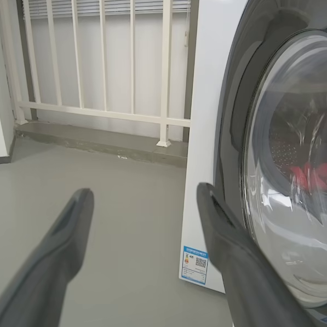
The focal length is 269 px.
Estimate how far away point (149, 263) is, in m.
0.738
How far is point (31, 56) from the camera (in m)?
1.455
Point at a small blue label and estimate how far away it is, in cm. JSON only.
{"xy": [194, 266], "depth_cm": 64.1}
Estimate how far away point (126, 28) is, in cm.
120.1
